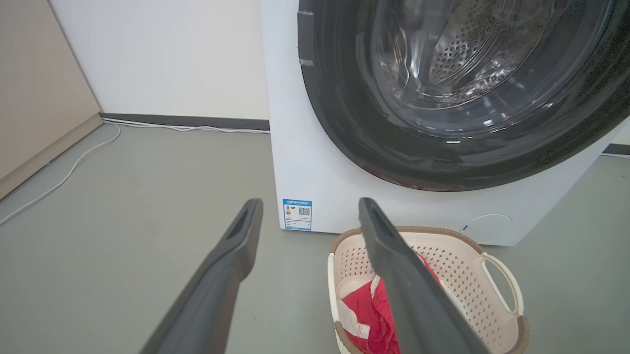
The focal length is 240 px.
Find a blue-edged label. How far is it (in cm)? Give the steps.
Position in the image: (298, 208)
Edges: (284, 214), (311, 215)
Size in the image = √((311 − 284)² + (215 − 214)²) = 27 px
Real size ≈ 6.7 cm
Distance = focal length × real size / size in the image = 240 × 6.7 / 27 = 59.6 cm
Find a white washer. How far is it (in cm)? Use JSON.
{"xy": [495, 213], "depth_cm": 52.5}
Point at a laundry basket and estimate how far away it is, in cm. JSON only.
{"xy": [456, 257], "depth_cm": 49.4}
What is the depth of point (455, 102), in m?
0.408
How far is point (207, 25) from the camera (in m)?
0.816
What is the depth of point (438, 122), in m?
0.414
